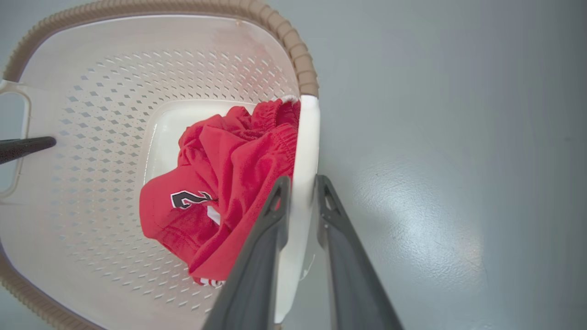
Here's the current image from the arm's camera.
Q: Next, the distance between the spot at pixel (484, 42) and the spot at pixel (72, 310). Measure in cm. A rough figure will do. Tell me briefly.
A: It comes to 42 cm.
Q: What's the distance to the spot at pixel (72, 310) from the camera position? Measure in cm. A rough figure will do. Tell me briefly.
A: 16 cm or so.
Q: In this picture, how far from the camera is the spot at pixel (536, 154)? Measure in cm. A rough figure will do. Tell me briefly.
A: Depth: 19 cm.
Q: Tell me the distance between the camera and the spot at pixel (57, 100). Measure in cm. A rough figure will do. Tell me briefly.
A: Its depth is about 21 cm.
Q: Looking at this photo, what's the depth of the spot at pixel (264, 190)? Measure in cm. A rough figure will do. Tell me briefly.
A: 13 cm from the camera.
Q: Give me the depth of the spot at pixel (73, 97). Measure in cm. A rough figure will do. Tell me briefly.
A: Maybe 22 cm.
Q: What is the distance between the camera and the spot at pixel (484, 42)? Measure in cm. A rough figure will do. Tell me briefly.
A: Roughly 21 cm.
